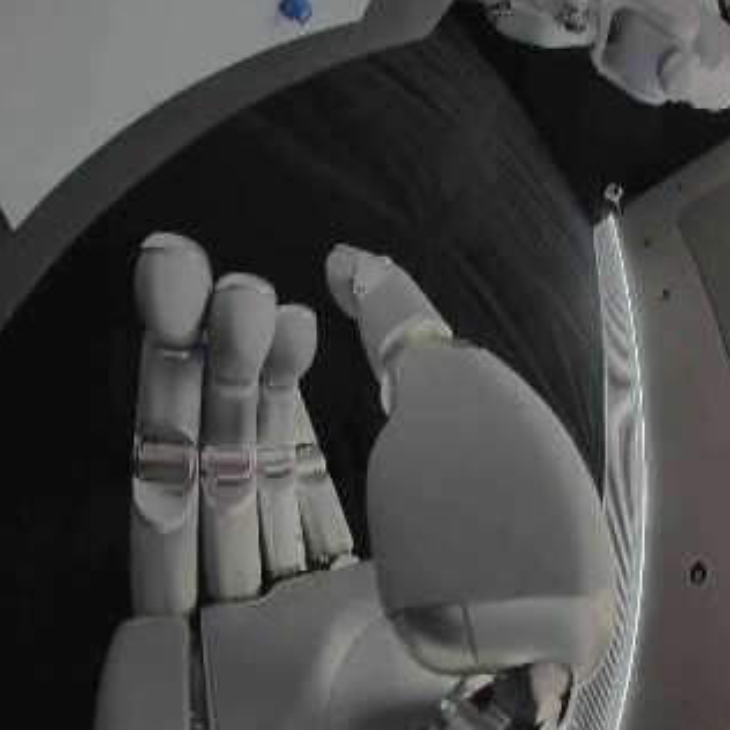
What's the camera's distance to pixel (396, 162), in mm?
1023mm
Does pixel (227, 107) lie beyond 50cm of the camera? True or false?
false
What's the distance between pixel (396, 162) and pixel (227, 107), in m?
0.901m
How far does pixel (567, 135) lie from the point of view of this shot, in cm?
220.5cm
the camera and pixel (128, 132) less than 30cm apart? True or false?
true
